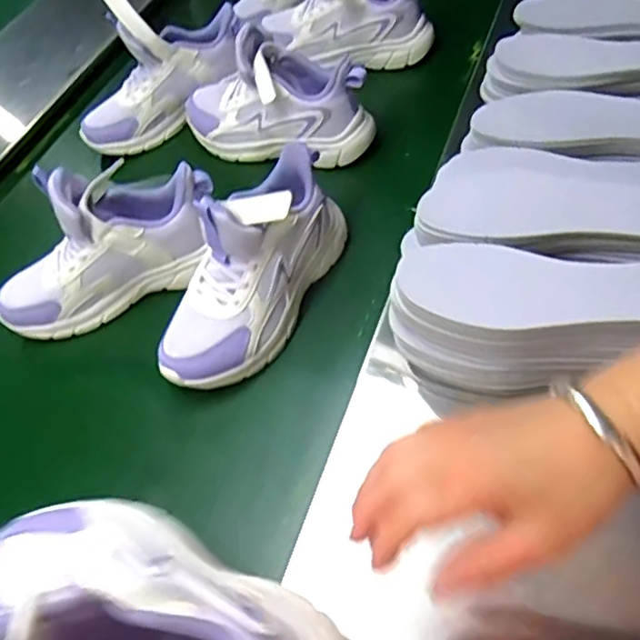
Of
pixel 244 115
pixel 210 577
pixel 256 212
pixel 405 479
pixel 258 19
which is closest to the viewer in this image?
pixel 405 479

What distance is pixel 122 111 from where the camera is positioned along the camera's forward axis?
77.6 centimetres

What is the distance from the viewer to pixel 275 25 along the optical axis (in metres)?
0.86

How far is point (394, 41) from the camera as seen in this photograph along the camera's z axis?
0.81m

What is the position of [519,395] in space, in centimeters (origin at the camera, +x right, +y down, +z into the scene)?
(15.5, 5.8, 48.8)

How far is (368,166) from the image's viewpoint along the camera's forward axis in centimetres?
72.8

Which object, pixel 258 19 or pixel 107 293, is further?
pixel 258 19

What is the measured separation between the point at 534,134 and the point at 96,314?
0.51 meters

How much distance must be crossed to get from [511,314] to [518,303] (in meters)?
0.01

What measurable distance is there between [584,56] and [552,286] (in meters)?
0.33

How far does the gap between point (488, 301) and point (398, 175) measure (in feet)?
0.88

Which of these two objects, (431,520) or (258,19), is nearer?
(431,520)

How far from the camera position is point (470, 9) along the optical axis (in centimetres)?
110.7

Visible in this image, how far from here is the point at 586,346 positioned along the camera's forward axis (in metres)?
0.43

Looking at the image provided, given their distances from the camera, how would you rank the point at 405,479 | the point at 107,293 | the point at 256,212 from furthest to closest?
1. the point at 107,293
2. the point at 256,212
3. the point at 405,479

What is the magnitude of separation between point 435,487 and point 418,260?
10.43 inches

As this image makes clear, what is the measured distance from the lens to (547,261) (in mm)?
462

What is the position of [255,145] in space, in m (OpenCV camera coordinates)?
(-0.077, -0.207, 0.742)

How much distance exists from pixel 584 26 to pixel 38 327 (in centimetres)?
65.0

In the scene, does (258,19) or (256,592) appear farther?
(258,19)

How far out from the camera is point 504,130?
0.71 metres

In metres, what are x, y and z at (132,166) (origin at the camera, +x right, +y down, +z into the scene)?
(-0.247, -0.202, 0.825)

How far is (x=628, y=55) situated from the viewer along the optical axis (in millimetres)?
642
